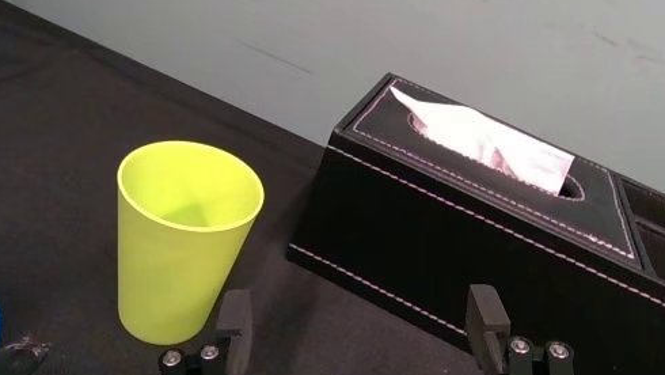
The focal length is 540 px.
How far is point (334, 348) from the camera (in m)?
0.285
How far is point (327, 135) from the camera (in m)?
0.754
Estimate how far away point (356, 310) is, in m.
0.313
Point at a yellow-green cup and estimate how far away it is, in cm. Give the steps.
Pixel: (189, 197)
Opposite edges: (190, 143), (192, 335)
Size in pixels = sqrt((192 - 190)^2 + (335 - 143)^2) = 192 px
Actual size ≈ 9.2 cm
Distance from the camera = focal length * actual size / size in pixels = 540 * 9.2 / 192 = 25.9 cm
